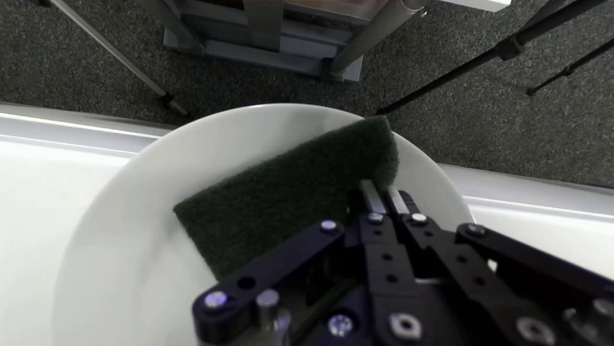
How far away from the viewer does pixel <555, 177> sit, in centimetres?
118.1 centimetres
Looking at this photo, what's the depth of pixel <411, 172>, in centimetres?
17.7 centimetres
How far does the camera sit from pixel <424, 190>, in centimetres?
17.9 centimetres
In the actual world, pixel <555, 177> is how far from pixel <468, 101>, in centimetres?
43.5 centimetres
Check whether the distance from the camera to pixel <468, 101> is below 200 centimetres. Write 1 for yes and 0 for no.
1
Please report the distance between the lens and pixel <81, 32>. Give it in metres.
0.987 metres
